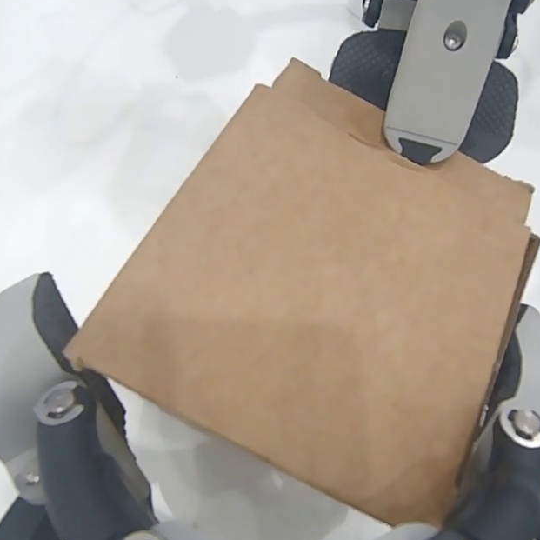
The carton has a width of 85 mm.
